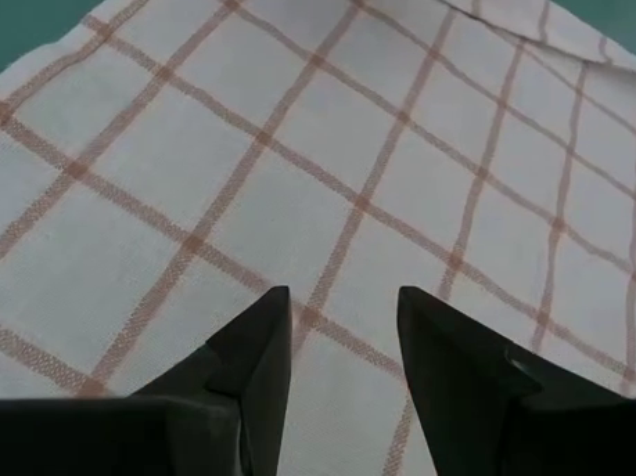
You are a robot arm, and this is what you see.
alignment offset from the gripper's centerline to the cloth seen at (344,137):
1.1 centimetres right, then 2.1 centimetres up.
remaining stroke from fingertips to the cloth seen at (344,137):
14.2 centimetres.
